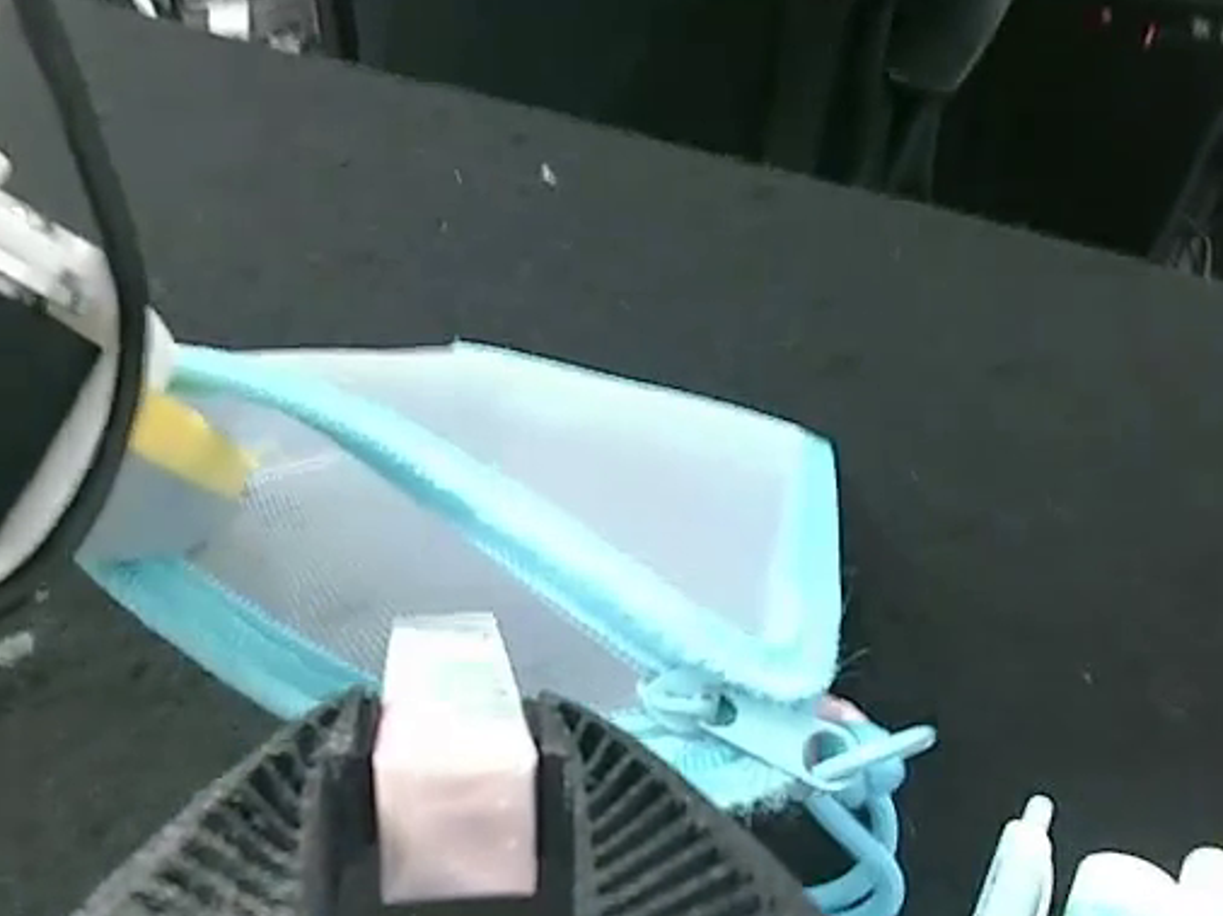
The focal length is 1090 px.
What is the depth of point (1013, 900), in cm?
23.2
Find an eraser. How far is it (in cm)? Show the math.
Location: (455, 738)
Endpoints: (373, 758), (537, 758)
Apparent size = 537 - 373 = 164 px
True size ≈ 1.8 cm
Depth = focal length × true size / apparent size = 1090 × 1.8 / 164 = 12.0 cm
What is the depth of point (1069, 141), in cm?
152.1
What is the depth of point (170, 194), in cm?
43.3
